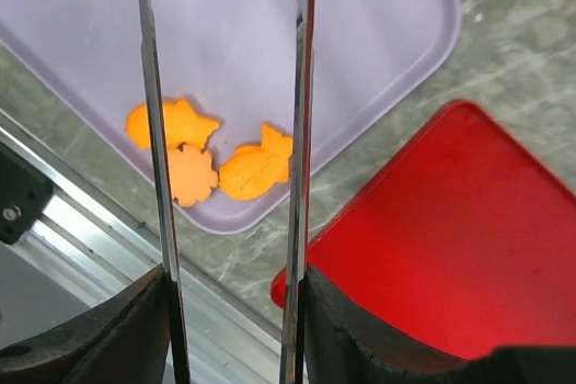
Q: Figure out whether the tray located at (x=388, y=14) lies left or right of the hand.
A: Right!
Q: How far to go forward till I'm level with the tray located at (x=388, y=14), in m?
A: Approximately 0.179 m.
